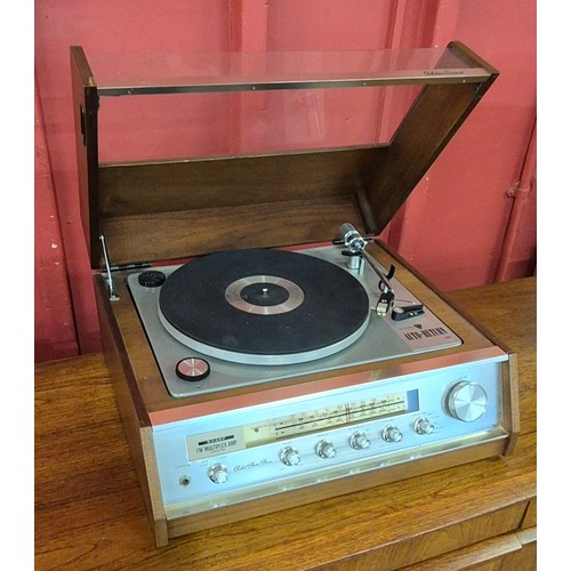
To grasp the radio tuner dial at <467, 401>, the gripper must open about 4 cm.
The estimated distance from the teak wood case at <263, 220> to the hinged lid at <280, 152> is 10 cm.
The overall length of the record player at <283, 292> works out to 48 cm.
